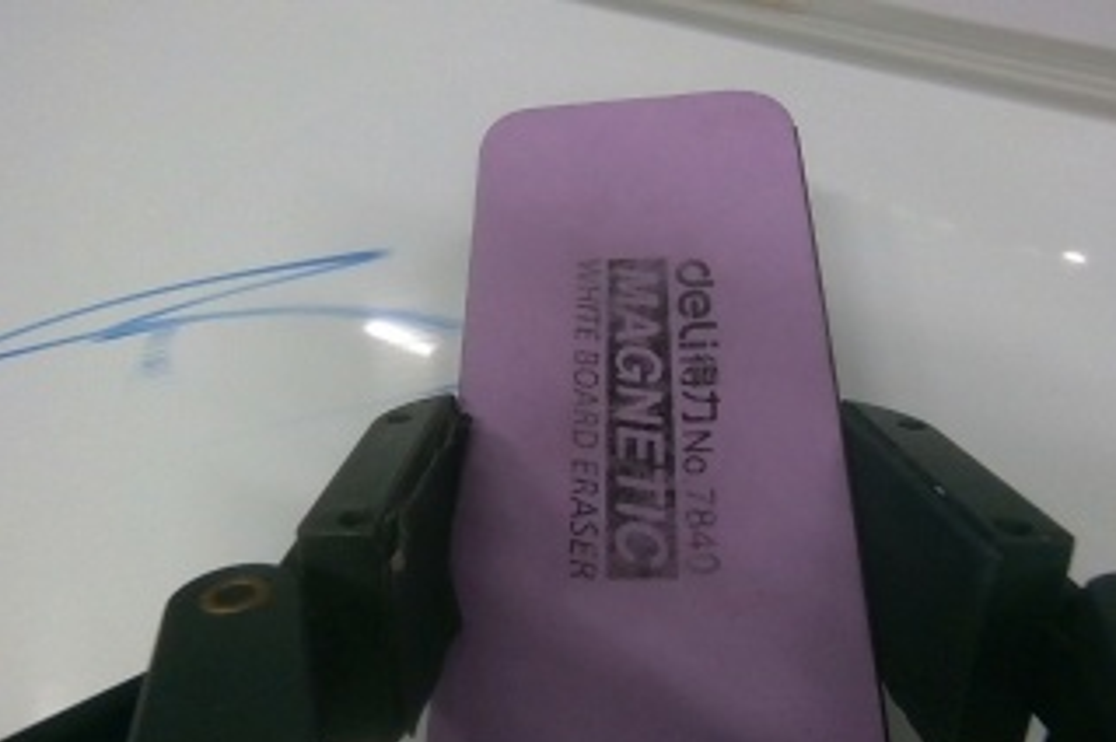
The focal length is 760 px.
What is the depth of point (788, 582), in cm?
7.9
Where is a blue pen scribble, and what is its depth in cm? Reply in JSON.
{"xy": [152, 323], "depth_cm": 15.2}
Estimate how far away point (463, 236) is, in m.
0.151
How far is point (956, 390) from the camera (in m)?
0.126
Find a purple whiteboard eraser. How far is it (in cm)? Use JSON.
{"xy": [655, 705], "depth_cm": 7.7}
